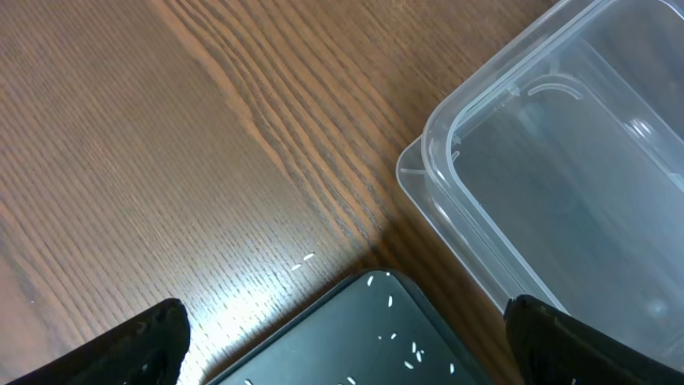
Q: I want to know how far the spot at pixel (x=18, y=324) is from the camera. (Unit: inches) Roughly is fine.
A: 9
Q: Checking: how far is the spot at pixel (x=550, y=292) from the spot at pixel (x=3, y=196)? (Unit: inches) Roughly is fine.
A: 15
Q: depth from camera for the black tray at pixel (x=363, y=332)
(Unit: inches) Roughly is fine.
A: 9
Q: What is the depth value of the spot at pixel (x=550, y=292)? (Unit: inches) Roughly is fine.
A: 8
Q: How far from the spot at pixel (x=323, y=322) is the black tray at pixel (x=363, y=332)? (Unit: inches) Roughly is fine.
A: 1
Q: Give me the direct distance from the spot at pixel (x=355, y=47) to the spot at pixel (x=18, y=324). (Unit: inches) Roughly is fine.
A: 12
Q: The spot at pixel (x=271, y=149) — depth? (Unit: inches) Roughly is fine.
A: 9
